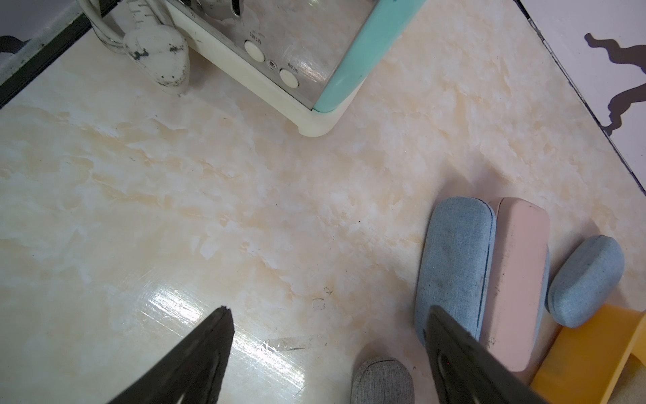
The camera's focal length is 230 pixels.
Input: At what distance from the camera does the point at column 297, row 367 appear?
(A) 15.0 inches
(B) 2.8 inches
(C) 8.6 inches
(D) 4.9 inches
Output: (C) 8.6 inches
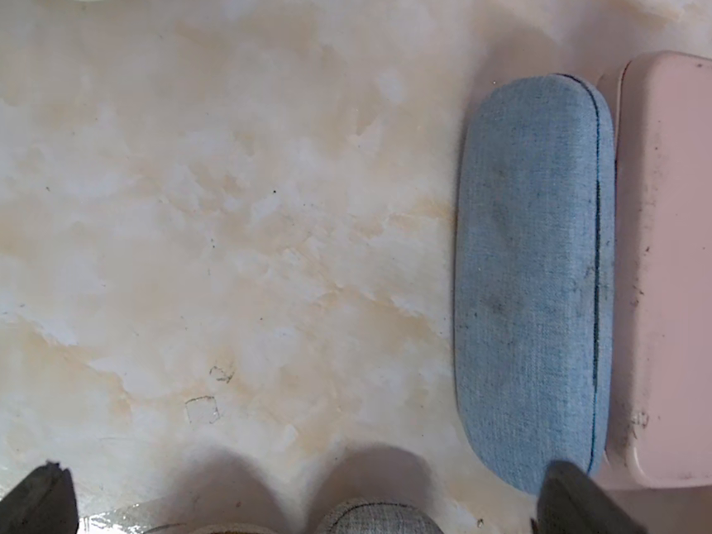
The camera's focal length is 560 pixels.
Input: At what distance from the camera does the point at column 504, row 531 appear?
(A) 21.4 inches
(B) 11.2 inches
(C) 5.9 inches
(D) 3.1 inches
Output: (B) 11.2 inches
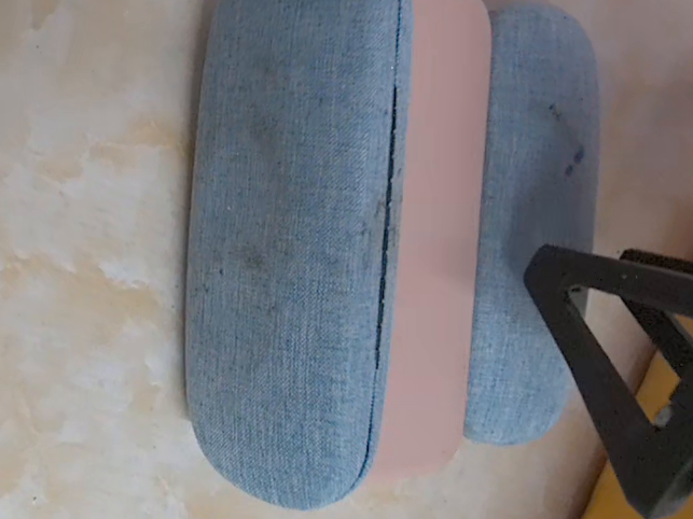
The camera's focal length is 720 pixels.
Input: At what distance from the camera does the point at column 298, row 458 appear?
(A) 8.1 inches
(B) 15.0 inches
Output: (A) 8.1 inches
